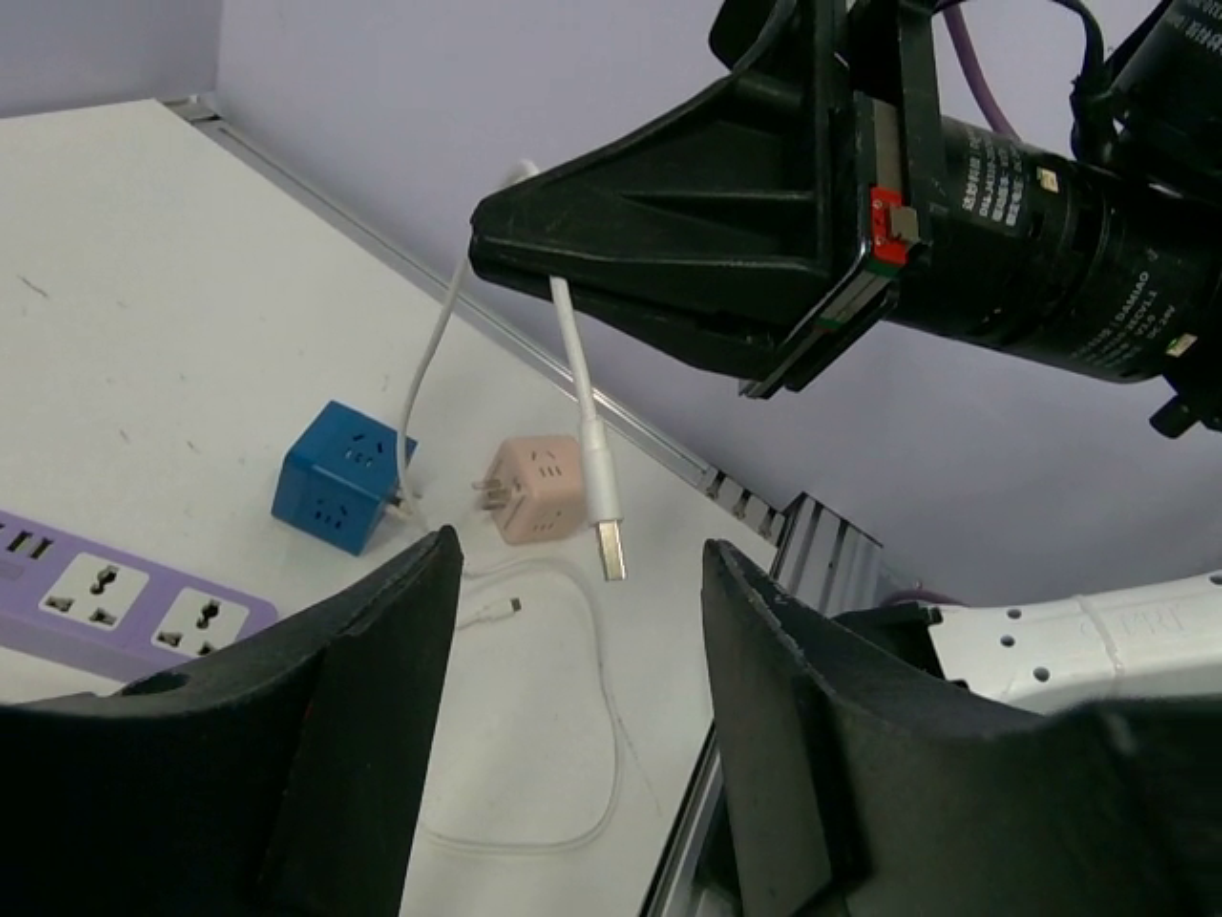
the blue plug how wide
A) 0.037 meters
B) 0.062 meters
-> B)
In this picture, how far from the camera is the blue plug?
A) 0.083 meters
B) 0.424 meters
C) 0.247 meters
D) 0.143 meters
-> B)
Give me the range from the camera to the beige adapter.
A) 0.489 meters
B) 0.797 meters
C) 0.300 meters
D) 0.184 meters
-> A)
depth of the purple power strip
A) 1.331 meters
B) 0.352 meters
C) 0.548 meters
D) 0.854 meters
-> B)
